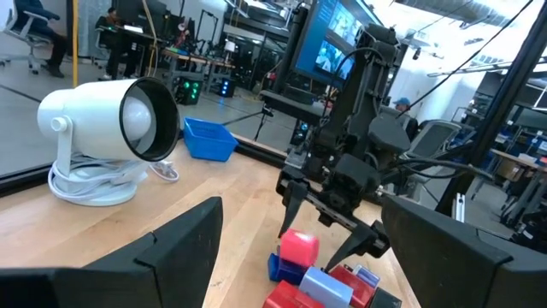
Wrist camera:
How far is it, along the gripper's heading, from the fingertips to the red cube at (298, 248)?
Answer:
Around 17.6 cm to go.
